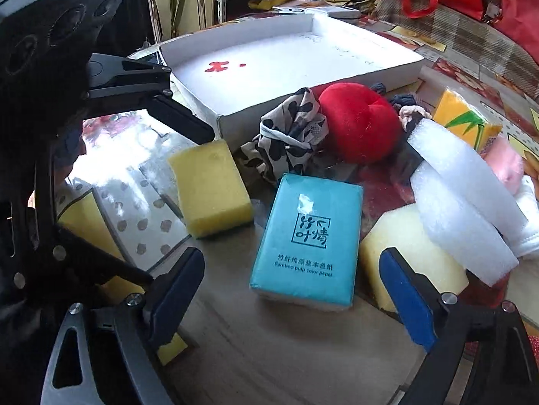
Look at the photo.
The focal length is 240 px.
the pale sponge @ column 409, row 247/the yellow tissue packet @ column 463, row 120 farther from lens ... yellow tissue packet
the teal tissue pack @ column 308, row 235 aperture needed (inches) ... 1.8
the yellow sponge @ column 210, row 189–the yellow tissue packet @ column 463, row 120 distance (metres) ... 0.177
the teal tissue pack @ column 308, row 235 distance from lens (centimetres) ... 11.2
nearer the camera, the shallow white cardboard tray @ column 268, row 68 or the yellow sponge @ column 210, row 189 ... yellow sponge
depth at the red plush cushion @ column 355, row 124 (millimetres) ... 142
